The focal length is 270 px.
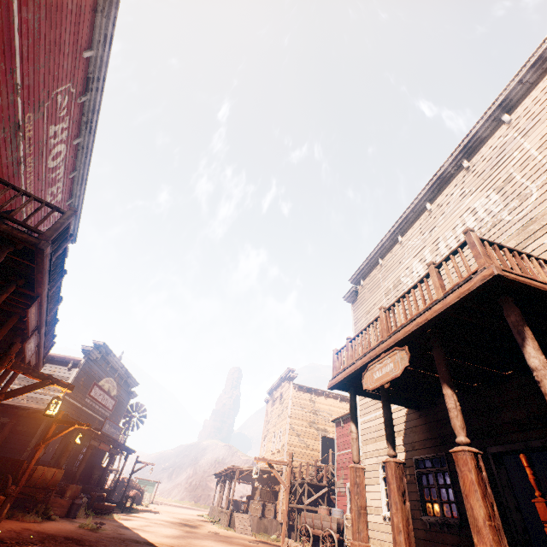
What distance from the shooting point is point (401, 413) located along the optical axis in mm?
9945

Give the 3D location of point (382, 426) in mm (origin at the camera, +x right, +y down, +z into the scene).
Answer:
(4277, 6021, 10734)

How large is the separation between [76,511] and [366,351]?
1503 centimetres

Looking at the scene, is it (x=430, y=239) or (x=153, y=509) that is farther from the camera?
(x=153, y=509)

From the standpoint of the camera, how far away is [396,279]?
1270 centimetres

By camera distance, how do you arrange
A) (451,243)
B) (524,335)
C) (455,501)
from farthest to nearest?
(451,243)
(455,501)
(524,335)

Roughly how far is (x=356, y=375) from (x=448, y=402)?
11.0 feet

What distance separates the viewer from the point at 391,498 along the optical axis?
5.59 meters

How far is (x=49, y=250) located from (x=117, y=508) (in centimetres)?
2297

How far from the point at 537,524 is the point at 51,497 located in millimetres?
19146

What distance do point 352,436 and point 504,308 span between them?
5.36 meters

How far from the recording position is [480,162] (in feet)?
31.5

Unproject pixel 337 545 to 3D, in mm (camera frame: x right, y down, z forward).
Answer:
(3023, 12924, 12984)

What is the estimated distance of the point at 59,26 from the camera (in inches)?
295

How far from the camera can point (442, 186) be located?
1130cm

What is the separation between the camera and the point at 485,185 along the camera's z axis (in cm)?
909

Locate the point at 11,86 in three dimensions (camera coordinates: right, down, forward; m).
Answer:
(-6.79, -4.84, 7.09)

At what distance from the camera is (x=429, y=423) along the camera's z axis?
8.63 meters

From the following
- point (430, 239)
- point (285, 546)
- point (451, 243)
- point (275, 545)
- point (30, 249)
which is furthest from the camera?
point (275, 545)

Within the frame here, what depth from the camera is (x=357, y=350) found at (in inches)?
315

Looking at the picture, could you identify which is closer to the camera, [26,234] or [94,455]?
[26,234]

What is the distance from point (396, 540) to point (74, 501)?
14.5 meters
